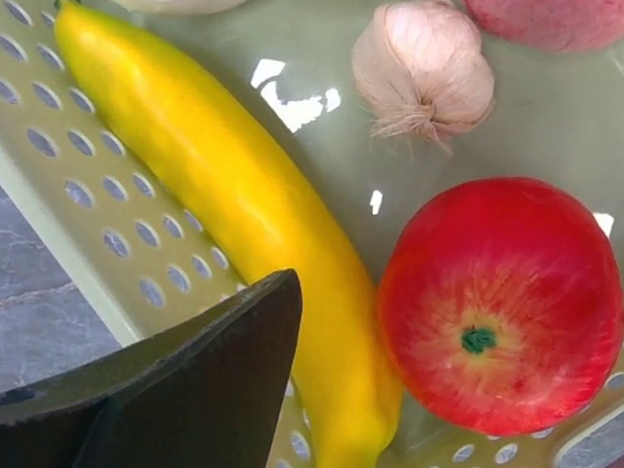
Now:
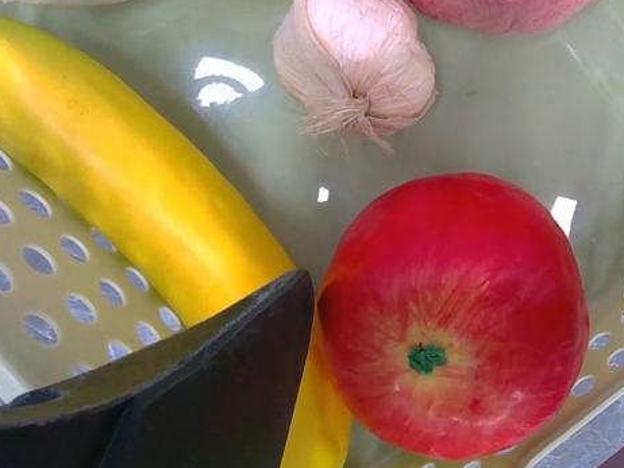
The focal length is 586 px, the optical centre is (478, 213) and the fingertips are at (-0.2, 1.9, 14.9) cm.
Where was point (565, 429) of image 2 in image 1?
[597, 419]
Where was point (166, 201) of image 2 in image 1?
[250, 190]
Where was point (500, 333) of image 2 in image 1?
[545, 321]
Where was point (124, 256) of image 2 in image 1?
[211, 236]
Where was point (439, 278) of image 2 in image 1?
[493, 268]
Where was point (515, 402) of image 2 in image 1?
[555, 385]
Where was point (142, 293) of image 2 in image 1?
[223, 270]
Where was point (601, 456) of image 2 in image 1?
out of view
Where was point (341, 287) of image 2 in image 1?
[403, 273]
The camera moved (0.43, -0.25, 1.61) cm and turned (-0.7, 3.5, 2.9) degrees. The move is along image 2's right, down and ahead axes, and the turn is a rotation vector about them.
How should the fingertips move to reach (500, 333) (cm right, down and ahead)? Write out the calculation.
In image 1: (545, 321)
Lens distortion: small
Without the rotation = (545, 321) rotated by (0.7, -3.5, -2.9) degrees = (514, 310)
Shift in y = 310 − 333 = -23 px
Pixels from centre = 310 − 213 = 97 px
Depth = (focal length × move down − pixels from centre × move ahead) ÷ shift = (586 × (-0.25) − 97 × 1.61) ÷ (-23) = (-146.5 − 156.17) ÷ (-23) = -302.67 ÷ (-23) = 13.2 cm
Right of the camera = (x − centre x) × depth ÷ focal length = (500 − 478) × 13.2 ÷ 586 = 0.5 cm
Down from the camera = (y − centre y) × depth ÷ focal length = (333 − 213) × 13.2 ÷ 586 = 2.7 cm
Offset = (right, down, depth) − fingertips = (0.5, 2.7, 13.2) − (-0.2, 1.9, 14.9) = (0.7, 0.8, -1.7) cm
Between the fingers? yes
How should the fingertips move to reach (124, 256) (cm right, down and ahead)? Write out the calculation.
In image 1: (211, 236)
Lens distortion: small
Without the rotation = (211, 236) rotated by (0.7, -3.5, -2.9) degrees = (168, 244)
Shift in x = 168 − 124 = 44 px
Pixels from centre = 168 − 478 = -310 px
Depth = (focal length × move right − pixels from centre × move ahead) ÷ shift = (586 × 0.43 − (-310) × 1.61) ÷ 44 = (251.98 − (-499.1)) ÷ 44 = 751.08 ÷ 44 = 17.1 cm
Right of the camera = (x − centre x) × depth ÷ focal length = (124 − 478) × 17.1 ÷ 586 = -10.3 cm
Down from the camera = (y − centre y) × depth ÷ focal length = (256 − 213) × 17.1 ÷ 586 = 1.3 cm
Offset = (right, down, depth) − fingertips = (-10.3, 1.3, 17.1) − (-0.2, 1.9, 14.9) = (-10.1, -0.6, 2.2) cm
Between the fingers? no
